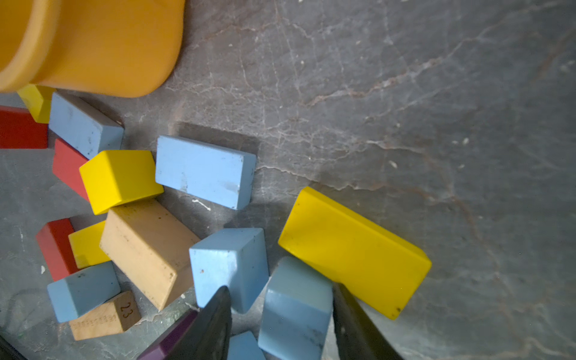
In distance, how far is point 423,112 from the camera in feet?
0.29

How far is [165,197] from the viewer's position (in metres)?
0.14

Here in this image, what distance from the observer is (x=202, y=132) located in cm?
12.8

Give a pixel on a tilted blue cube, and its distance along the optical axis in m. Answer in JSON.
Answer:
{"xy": [296, 311], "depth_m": 0.086}

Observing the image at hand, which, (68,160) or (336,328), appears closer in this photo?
(336,328)

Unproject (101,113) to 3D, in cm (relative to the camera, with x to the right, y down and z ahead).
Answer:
(-13.9, -4.7, 15.4)

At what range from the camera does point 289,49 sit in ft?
0.34

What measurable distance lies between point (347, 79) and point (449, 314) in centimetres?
11.3

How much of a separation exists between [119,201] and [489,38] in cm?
19.1

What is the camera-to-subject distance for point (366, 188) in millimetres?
99

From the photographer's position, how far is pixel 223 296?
3.35 inches

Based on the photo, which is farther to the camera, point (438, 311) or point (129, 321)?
point (129, 321)

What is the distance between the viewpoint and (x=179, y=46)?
11.9cm

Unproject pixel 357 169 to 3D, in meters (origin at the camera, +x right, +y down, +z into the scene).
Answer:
(0.037, -0.004, 0.100)

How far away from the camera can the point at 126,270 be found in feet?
0.40

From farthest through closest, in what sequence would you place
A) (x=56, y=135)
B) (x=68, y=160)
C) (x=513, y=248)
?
(x=56, y=135) → (x=68, y=160) → (x=513, y=248)

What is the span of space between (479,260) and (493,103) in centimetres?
6.2

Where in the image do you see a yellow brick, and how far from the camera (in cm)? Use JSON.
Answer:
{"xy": [352, 249], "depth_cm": 9.0}
